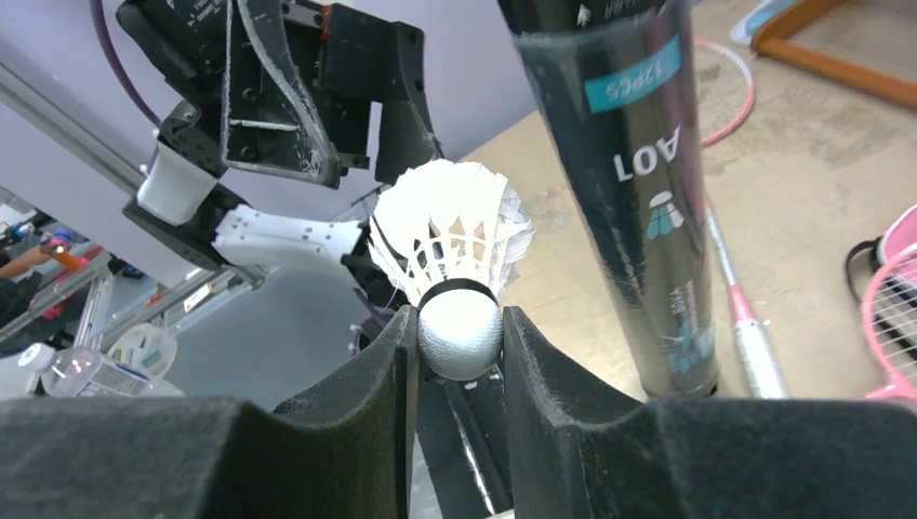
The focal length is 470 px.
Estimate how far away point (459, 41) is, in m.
0.698
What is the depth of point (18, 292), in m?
1.248
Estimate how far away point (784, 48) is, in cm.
58.7
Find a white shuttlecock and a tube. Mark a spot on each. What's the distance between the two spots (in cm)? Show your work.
White shuttlecock: at (450, 224), depth ≈ 16.1 cm
Tube: at (602, 51), depth ≈ 16.2 cm
Offset in the image plane ≈ 8.0 cm
Depth offset = 16.2 - 16.1 = 0.1 cm
Total distance = √(offset in the image plane² + depth offset²) = √(8.0² + 0.1²) = 8.0 cm
